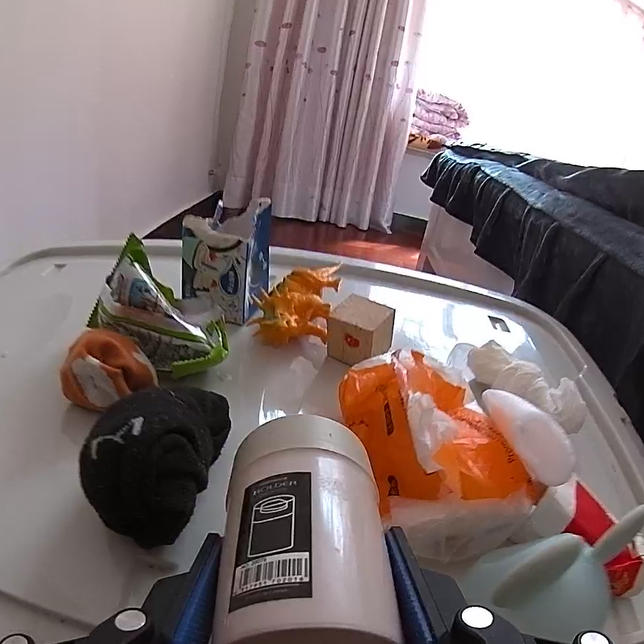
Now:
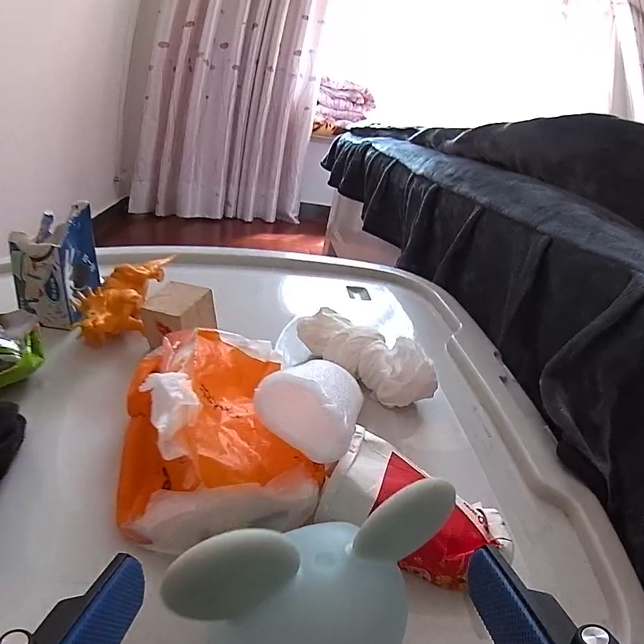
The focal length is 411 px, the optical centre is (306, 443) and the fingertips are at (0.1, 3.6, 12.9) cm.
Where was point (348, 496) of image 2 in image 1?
[551, 513]
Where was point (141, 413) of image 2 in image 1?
[364, 422]
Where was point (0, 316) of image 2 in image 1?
[178, 301]
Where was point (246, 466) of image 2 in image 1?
[490, 483]
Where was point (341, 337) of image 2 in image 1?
[511, 371]
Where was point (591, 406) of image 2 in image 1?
out of view
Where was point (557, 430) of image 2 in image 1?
out of view
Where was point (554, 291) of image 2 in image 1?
out of view
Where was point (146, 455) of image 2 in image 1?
[376, 462]
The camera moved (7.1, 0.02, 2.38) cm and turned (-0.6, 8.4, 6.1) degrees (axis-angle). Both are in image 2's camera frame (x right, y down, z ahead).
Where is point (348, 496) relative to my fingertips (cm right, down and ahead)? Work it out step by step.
In image 1: (551, 513)
Lens distortion: too large to triangulate
Estimated depth ≈ 14.3 cm
Right of the camera = (x − centre x) × depth / focal length = (348 − 306) × 14.3 / 411 = 1.5 cm
Down from the camera = (y − centre y) × depth / focal length = (496 − 443) × 14.3 / 411 = 1.8 cm
From the fingertips = (right, down, depth) − fingertips = (1.5, 1.8, 14.3) − (0.1, 3.6, 12.9) = (1.4, -1.8, 1.4) cm
Would the fingertips close on that exact spot? no
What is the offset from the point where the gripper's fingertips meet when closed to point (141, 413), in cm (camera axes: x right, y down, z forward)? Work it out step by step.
In image 1: (364, 422)
Lens distortion: small
Without the rotation = (364, 422) rotated by (0.6, -8.4, -6.1) degrees = (301, 415)
Parallax in x = 301 − 141 = 160 px
Pixels from centre = 301 − 306 = -5 px
Depth = (focal length × move right − pixels from centre × move ahead) / parallax = (411 × 7.1 − (-5) × 2.38) / 160 = (2918.1 − (-11.9)) / 160 = 2930 / 160 = 18.3 cm
Right of the camera ≈ -7.8 cm
Down from the camera ≈ -1.5 cm
From the fingertips = (right, down, depth) − fingertips = (-7.8, -1.5, 18.3) − (0.1, 3.6, 12.9) = (-7.9, -5.1, 5.4) cm
Would the fingertips close on that exact spot? no
